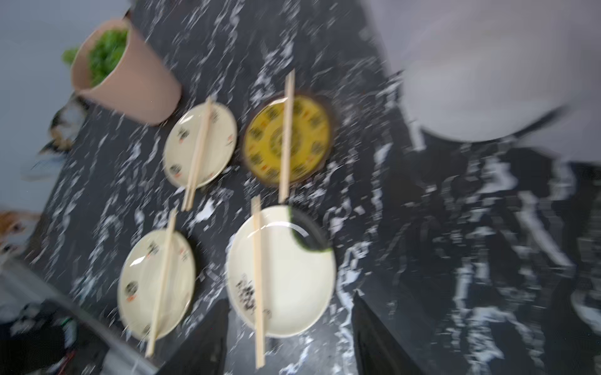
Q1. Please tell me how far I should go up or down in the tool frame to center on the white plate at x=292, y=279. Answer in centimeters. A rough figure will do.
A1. Down: 13 centimeters.

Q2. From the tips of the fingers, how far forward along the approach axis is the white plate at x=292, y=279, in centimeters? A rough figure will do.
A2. 13 centimeters.

